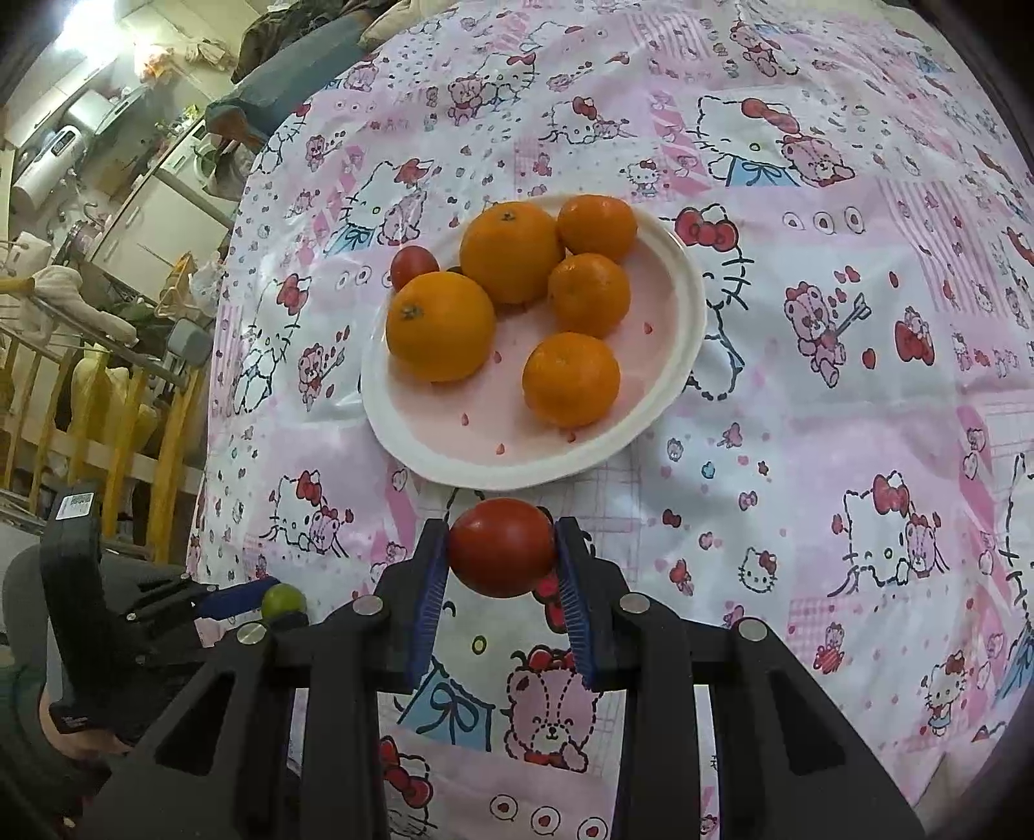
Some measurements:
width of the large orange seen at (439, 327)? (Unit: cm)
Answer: 5.9
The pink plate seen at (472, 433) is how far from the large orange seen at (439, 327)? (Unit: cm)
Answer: 5.8
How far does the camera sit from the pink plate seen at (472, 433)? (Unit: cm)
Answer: 21.2
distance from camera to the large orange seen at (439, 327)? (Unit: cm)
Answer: 19.4
